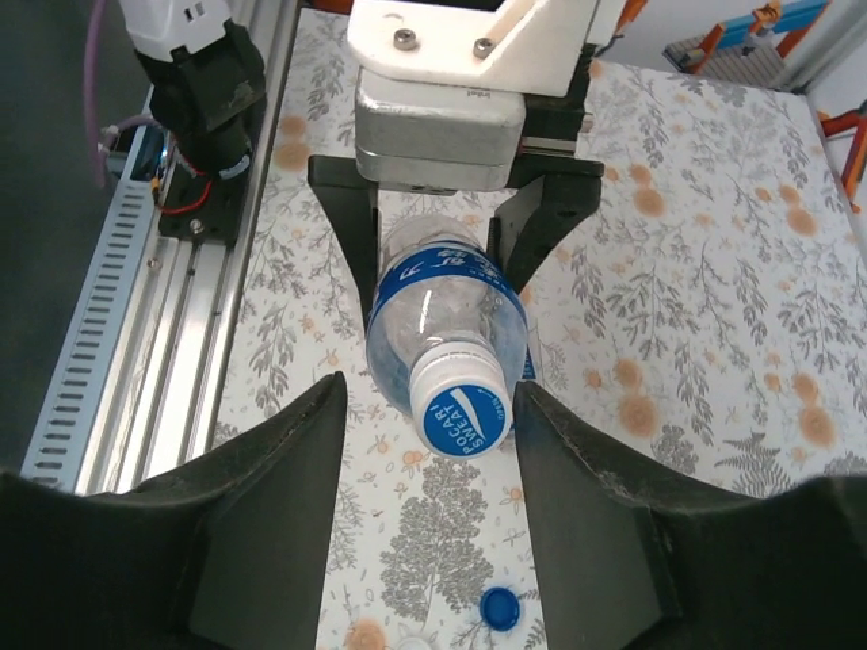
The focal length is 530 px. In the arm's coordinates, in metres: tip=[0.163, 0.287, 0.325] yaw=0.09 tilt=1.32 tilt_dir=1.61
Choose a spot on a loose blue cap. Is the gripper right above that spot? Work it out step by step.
Loose blue cap: pixel (499, 605)
Where the gripper would land: (426, 396)
Offset right in the image: about 0.113 m
Offset up in the image: about -0.066 m
Image right, in the arm's axes = (cos(yaw), sin(yaw)) = (cos(0.09), sin(0.09)) = (0.996, 0.090)
Image up, in the arm's axes = (-sin(yaw), cos(yaw)) = (-0.090, 0.996)
Move = offset right * image right + offset up * image up = 0.113 * (0.996, 0.090) + (-0.066) * (-0.090, 0.996) = (0.118, -0.056) m
Goal = tip + move = (0.163, 0.287) + (0.118, -0.056) = (0.281, 0.231) m
Length of the move = sqrt(0.118^2 + (-0.056)^2) = 0.131 m
Lined up (within 0.02 m)? 0.131 >= 0.02, so no
